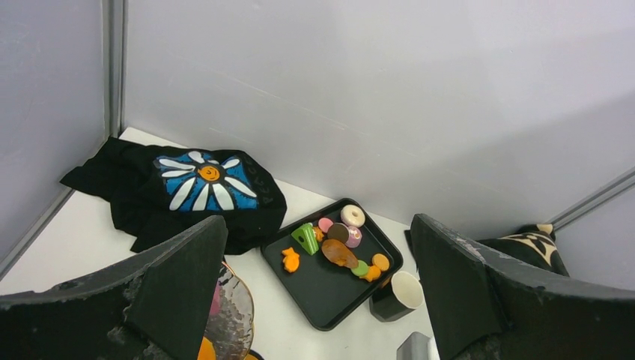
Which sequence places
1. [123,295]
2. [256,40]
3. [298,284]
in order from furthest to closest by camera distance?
1. [298,284]
2. [256,40]
3. [123,295]

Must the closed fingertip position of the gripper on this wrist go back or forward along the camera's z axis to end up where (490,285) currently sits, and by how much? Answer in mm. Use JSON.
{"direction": "back", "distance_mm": 68}

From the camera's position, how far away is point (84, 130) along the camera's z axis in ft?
2.14

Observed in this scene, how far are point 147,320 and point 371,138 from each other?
723mm

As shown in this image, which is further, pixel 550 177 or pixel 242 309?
pixel 550 177

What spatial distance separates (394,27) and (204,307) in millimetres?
610

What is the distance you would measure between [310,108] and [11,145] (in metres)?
0.51

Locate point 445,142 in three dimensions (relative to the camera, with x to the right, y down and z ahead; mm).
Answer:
(293, -91, 770)

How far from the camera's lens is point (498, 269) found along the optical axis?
83 mm

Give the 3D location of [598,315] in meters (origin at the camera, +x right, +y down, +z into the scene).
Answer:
(0.043, 0.021, 0.050)

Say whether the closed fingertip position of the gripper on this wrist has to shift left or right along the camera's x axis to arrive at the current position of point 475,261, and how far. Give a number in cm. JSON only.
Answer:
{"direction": "right", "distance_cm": 4.5}

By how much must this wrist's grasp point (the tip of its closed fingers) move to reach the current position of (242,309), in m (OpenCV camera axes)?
(-0.092, 0.133, 0.233)

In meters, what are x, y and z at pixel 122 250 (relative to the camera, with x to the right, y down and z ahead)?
(-0.368, 0.128, 0.590)

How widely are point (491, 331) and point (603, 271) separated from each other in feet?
3.25

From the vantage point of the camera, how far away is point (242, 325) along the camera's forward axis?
0.37 m

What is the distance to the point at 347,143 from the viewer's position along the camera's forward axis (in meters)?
0.78

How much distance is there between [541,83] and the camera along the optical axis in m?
0.66

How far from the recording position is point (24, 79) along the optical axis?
452 millimetres

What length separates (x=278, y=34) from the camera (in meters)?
0.61

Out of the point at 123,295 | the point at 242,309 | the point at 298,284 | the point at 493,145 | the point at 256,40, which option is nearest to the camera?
the point at 123,295

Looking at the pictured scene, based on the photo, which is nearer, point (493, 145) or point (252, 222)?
point (252, 222)

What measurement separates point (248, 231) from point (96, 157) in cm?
36.4

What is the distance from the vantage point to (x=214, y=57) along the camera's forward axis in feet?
2.13

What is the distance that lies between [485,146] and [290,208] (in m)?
0.50

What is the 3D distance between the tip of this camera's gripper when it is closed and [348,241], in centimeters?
68.2

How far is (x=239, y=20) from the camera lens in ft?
1.98

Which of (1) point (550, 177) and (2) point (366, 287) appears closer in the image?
(2) point (366, 287)
